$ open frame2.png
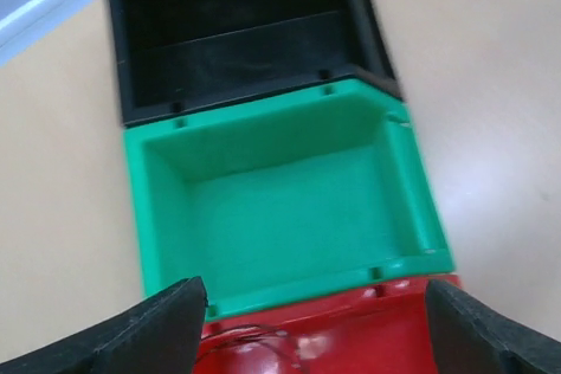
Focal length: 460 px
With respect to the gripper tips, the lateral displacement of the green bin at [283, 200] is 2.9 centimeters left.
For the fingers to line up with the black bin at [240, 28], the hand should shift 6.6 centimeters left.
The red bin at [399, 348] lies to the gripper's right.
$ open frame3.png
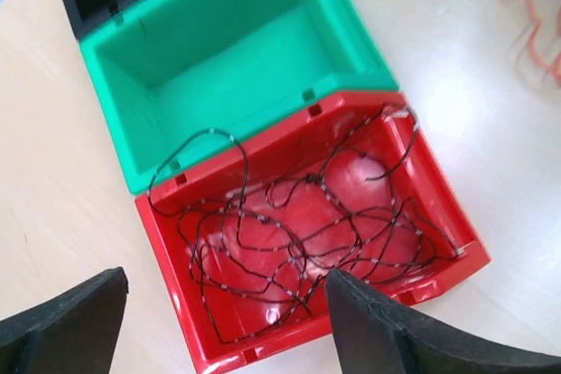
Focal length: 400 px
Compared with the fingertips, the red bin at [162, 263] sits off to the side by 4.2 centimeters left.
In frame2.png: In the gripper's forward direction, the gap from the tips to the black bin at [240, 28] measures 27.9 centimeters.
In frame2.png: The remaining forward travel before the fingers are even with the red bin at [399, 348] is 5.5 centimeters.
